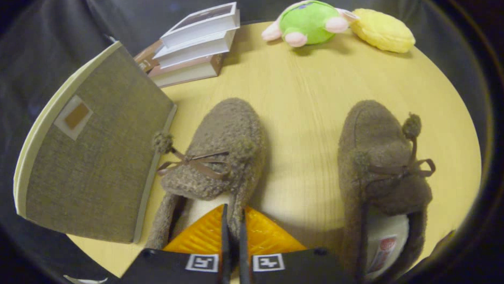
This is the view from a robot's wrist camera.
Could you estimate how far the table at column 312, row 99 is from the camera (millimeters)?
Maybe 238 mm.

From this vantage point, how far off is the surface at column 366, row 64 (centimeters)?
Its depth is about 25.2 cm.

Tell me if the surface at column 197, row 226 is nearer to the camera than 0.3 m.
Yes

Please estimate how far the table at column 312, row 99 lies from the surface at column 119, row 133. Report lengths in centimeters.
It comes to 26.4 cm.

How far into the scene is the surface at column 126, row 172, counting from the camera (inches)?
It's 7.1 in away.

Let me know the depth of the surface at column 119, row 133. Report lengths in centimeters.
Somewhere near 17.3 cm.

